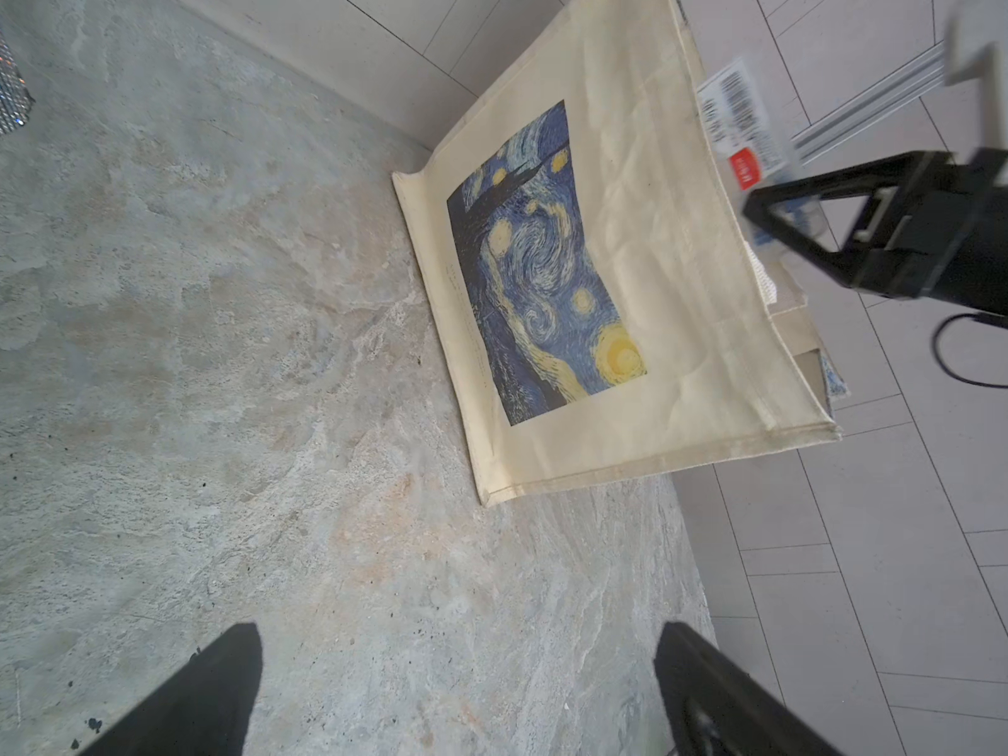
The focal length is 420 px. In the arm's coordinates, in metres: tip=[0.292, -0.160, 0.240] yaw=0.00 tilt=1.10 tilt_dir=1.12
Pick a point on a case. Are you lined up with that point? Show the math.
Case: at (733, 124)
Going straight down, the gripper lands at: (214, 630)
Gap right in the picture ≈ 0.203 m
Gap up in the picture ≈ 0.302 m
Picture right, in the arm's axes = (cos(yaw), sin(yaw)) = (cos(0.00), sin(0.00)) = (1.000, 0.000)
Picture up, in the arm's axes = (-sin(yaw), cos(yaw)) = (0.000, 1.000)
Move = gap right · picture right + gap up · picture up = 0.203 · (1.000, 0.000) + 0.302 · (0.000, 1.000) = (0.203, 0.302) m
Target = tip + move = (0.292, -0.160) + (0.203, 0.302) = (0.495, 0.142) m
Length of the move = √(0.203² + 0.302²) = 0.364 m
Lined up (within 0.02 m)? 0.364 ≥ 0.02, so no
